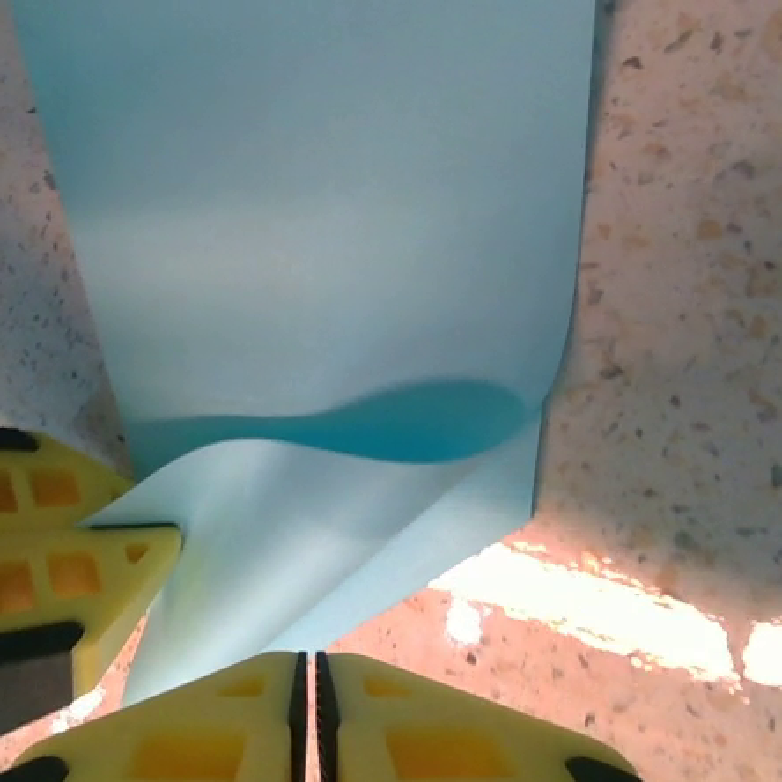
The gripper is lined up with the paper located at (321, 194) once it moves 2 millimeters to the right and 55 millimeters up.
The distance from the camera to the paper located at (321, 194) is 123 millimeters.
